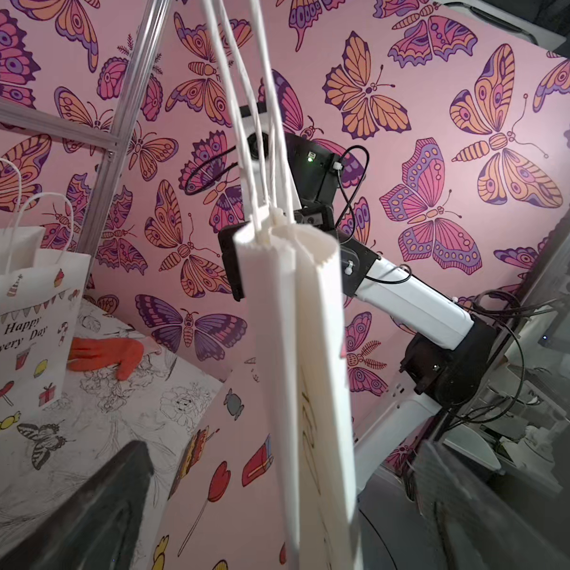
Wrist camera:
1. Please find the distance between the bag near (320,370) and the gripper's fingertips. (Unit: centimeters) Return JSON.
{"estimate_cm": 4.7}
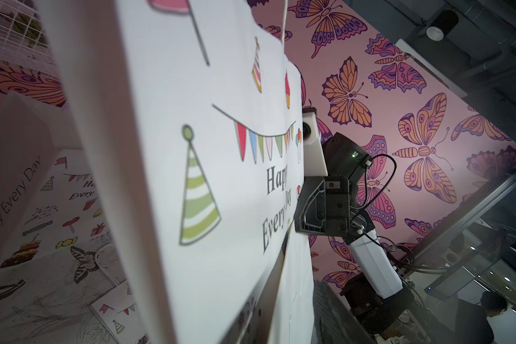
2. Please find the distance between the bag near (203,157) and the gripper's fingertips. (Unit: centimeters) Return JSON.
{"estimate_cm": 7.2}
